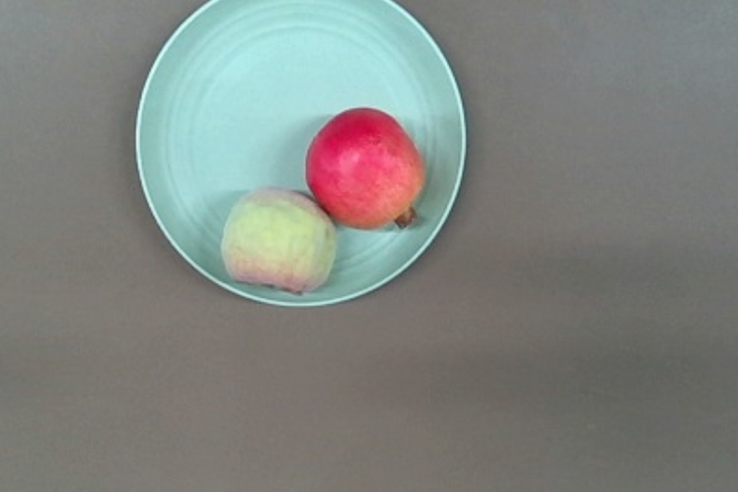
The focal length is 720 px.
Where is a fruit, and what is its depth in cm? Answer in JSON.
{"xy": [368, 170], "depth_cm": 44.9}
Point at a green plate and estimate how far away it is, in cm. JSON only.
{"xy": [284, 53], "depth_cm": 49.8}
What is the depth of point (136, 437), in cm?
57.1
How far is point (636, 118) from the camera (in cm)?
50.8
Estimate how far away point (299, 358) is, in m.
0.554
